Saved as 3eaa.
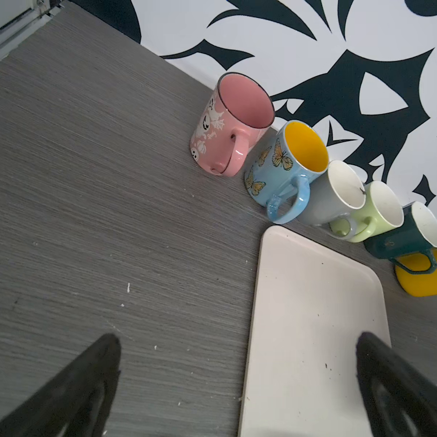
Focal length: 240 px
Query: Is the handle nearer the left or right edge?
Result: Right.
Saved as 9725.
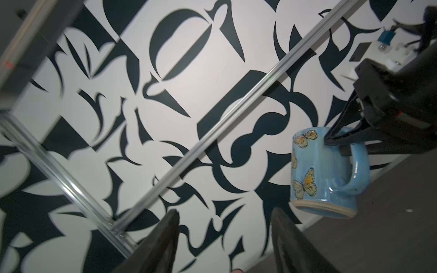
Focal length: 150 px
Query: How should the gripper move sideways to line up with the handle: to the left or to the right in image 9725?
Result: Right.
